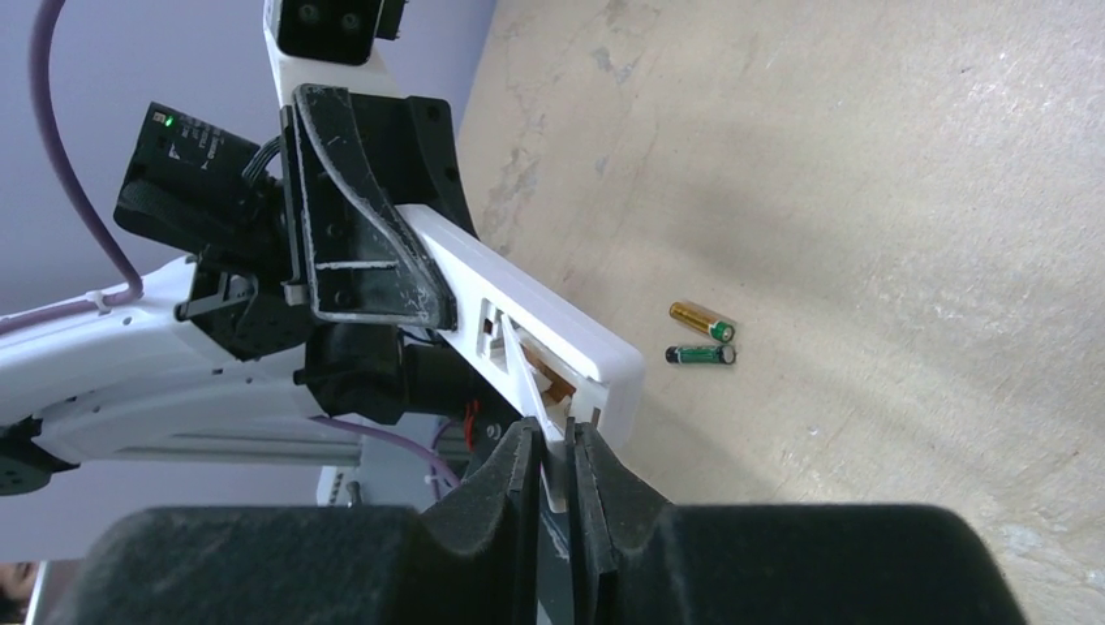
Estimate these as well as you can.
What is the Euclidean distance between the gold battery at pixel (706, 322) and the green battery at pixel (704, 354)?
18 mm.
